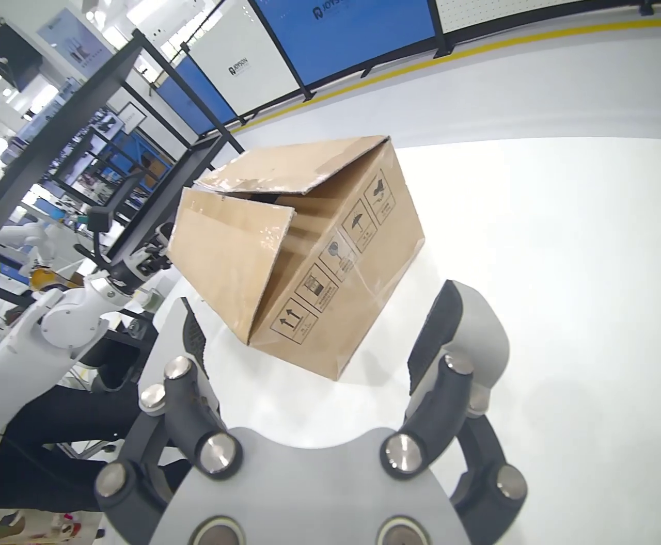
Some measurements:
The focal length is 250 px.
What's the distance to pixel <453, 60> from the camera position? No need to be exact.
Approximately 177 centimetres.

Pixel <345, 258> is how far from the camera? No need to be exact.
Approximately 25 centimetres.

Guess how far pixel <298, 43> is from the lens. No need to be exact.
Approximately 236 centimetres.

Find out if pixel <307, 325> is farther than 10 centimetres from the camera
Yes.

